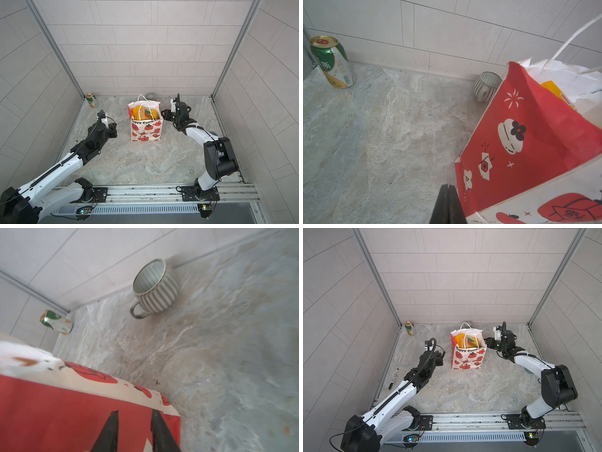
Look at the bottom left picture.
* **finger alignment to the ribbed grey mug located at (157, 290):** Right by 0.048m / up by 0.054m
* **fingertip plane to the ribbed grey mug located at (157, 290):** 0.221m
